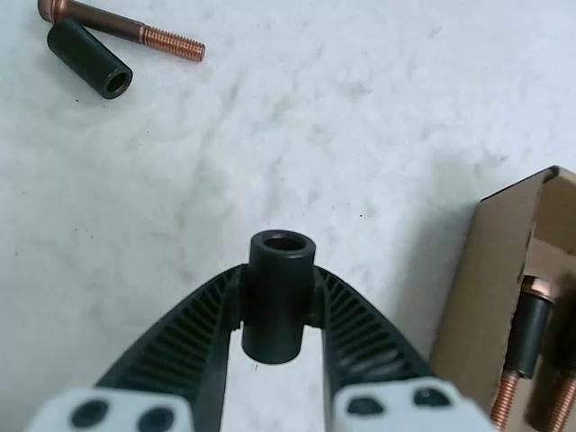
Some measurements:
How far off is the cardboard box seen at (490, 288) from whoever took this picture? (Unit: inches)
6.5 in
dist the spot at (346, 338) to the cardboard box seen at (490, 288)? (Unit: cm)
9.7 cm
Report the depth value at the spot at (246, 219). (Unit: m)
0.187 m
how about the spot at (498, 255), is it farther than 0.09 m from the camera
yep
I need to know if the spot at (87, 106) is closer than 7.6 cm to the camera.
nope
